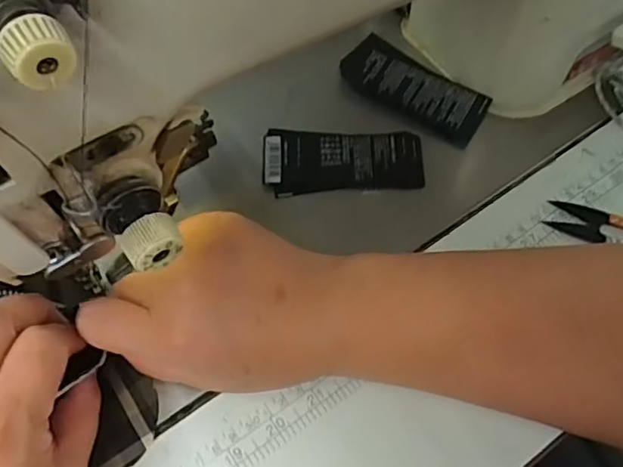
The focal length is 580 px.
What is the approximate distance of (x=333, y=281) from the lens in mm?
276

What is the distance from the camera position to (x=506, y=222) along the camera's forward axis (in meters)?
0.342

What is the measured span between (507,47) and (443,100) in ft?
0.161

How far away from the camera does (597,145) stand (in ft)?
1.186

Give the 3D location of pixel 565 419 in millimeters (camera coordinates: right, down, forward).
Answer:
(117, 86, 266)

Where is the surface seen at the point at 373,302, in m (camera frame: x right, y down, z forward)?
(0.029, 0.032, 0.268)

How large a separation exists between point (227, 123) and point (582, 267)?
0.740 ft

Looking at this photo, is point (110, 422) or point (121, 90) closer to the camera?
point (121, 90)

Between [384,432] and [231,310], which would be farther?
[384,432]

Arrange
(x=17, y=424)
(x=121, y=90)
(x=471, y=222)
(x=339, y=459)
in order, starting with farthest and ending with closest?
1. (x=471, y=222)
2. (x=339, y=459)
3. (x=17, y=424)
4. (x=121, y=90)

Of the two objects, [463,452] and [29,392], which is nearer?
[29,392]

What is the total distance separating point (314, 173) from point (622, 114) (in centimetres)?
20.5

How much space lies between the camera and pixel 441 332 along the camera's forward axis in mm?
258

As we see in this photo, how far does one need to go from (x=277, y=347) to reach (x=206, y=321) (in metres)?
0.036

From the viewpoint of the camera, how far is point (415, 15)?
15.44 inches

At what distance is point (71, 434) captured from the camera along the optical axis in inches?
10.08

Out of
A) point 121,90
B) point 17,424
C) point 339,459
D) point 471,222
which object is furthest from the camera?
point 471,222

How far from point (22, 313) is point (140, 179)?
0.298ft

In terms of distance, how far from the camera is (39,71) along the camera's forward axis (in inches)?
4.92

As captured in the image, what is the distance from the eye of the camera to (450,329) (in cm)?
25.7

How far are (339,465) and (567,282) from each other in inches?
5.48

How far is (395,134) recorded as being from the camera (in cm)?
36.3

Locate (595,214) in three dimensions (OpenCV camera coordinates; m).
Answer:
(0.169, -0.011, 0.342)
